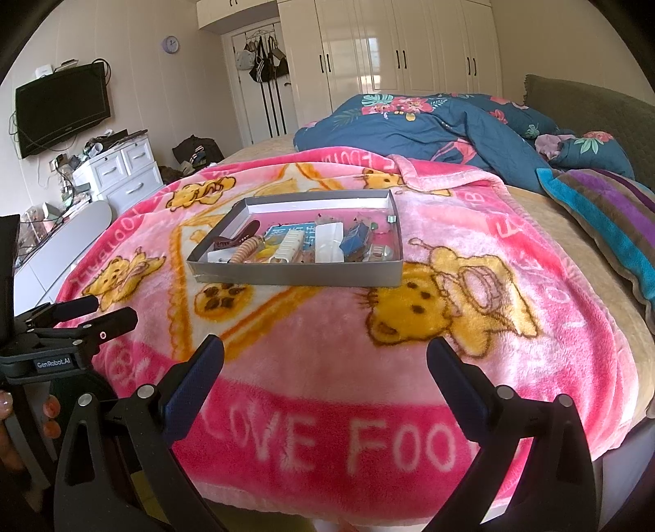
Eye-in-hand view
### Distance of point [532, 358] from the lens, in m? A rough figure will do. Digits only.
0.18

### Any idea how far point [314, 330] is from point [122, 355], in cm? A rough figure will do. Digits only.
26

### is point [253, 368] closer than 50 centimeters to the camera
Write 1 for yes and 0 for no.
1

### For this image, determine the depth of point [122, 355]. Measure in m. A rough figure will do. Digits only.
0.23

